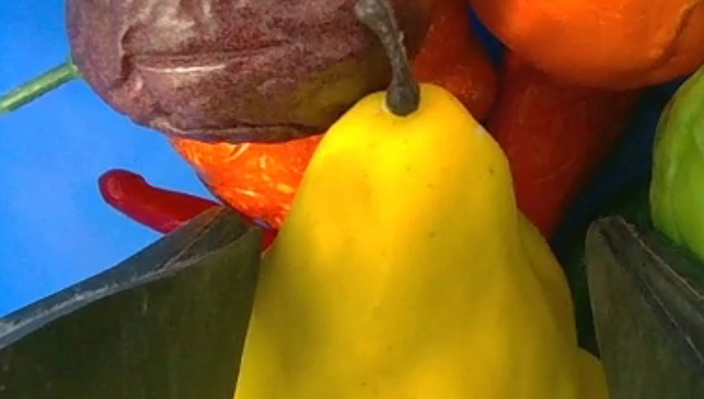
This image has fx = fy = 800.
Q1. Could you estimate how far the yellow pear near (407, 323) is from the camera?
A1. About 11.8 cm

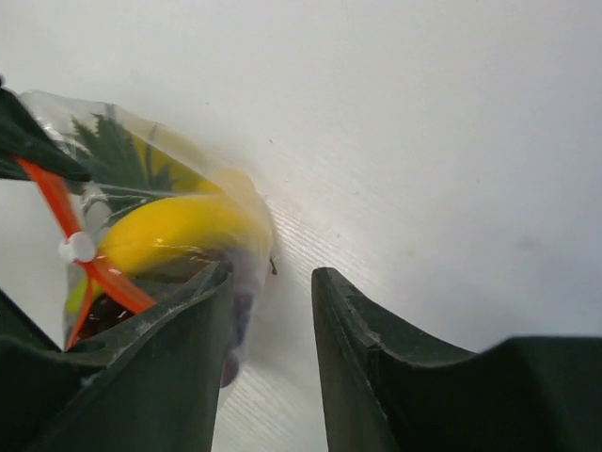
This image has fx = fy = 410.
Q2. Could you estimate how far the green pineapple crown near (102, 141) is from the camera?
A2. About 23.6 cm

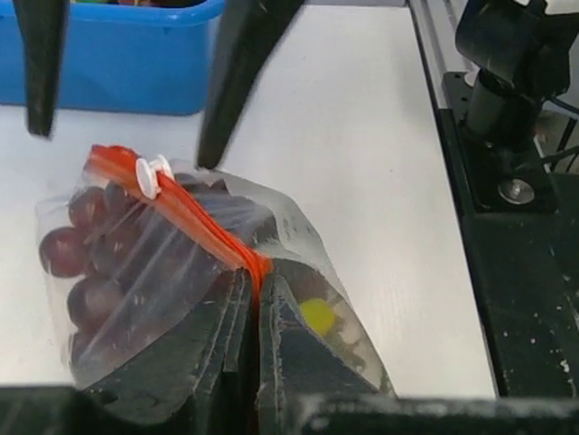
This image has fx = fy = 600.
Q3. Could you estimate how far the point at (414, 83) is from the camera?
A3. About 63.5 cm

